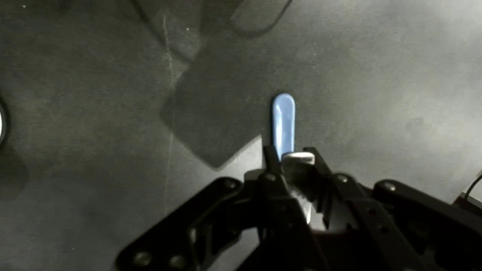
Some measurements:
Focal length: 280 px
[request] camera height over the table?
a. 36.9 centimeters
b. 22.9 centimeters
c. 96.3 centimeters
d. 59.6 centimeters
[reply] b
